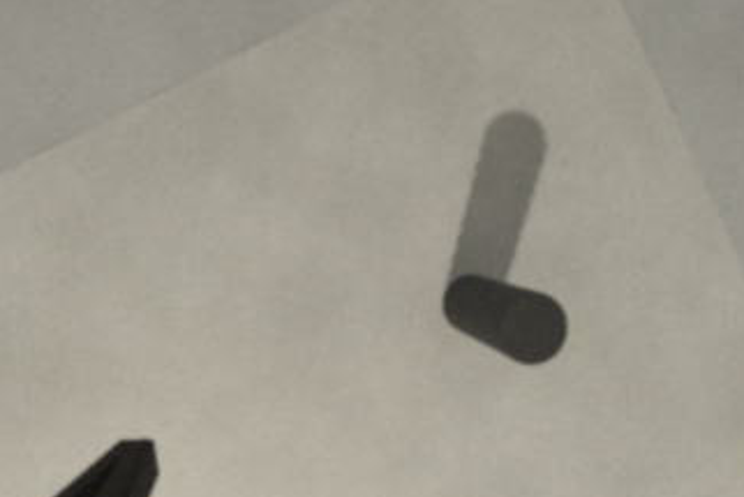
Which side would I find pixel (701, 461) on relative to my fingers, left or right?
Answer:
Right for pixel (701, 461).
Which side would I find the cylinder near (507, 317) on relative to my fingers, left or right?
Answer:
Right for the cylinder near (507, 317).
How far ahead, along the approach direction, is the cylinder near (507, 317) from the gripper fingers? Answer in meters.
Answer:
Roughly 0.13 meters ahead of the tips.
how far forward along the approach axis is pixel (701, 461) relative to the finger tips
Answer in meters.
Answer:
Approximately 0.19 meters.
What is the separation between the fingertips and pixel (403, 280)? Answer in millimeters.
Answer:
roughly 206 millimeters
